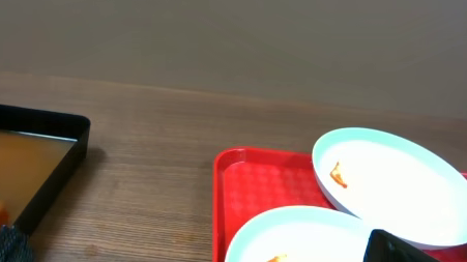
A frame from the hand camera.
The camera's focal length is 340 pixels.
In which direction and by how much should the end effector translate sideways to align with the tray at (241, 192)? [cm]
right: 4.9
